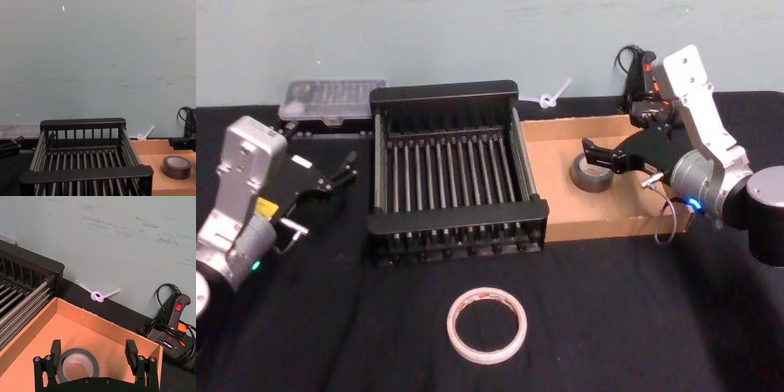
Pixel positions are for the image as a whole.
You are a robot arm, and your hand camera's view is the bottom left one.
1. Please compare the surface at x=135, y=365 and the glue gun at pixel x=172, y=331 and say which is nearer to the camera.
surface at x=135, y=365
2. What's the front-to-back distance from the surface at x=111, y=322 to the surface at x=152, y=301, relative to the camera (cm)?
5.5
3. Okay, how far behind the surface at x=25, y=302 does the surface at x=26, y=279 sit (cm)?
10.8
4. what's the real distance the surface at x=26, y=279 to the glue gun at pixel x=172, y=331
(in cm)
29.6
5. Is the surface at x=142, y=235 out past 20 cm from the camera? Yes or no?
Yes.
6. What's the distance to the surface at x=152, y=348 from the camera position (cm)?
26.7
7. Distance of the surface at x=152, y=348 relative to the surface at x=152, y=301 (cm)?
10.2
